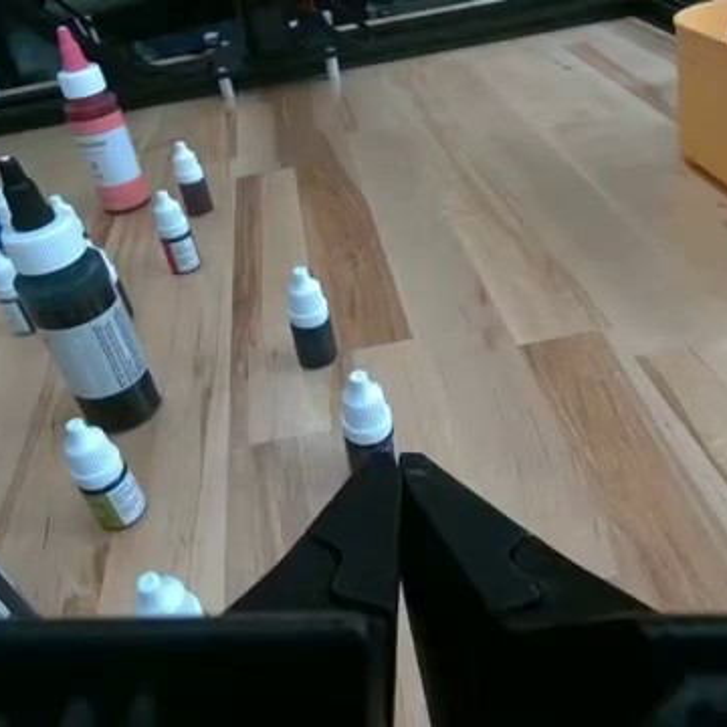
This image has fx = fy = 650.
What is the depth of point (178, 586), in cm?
17.8
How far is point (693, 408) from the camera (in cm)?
25.2
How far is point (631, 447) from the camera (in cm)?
24.2
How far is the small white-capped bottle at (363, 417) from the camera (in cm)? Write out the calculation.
Real span ≈ 1.7 cm
Endpoints: (341, 422), (390, 412)
Apparent span = √((390 - 341)² + (422 - 412)²) = 50 px
Distance from the camera = focal length · real span / apparent span = 650 · 1.7 / 50 = 22.1 cm
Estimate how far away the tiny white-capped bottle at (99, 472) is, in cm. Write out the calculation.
Real span ≈ 1.7 cm
Endpoints: (78, 485), (121, 459)
Apparent span = √((121 - 78)² + (485 - 459)²) = 50 px
Distance from the camera = focal length · real span / apparent span = 650 · 1.7 / 50 = 22.1 cm
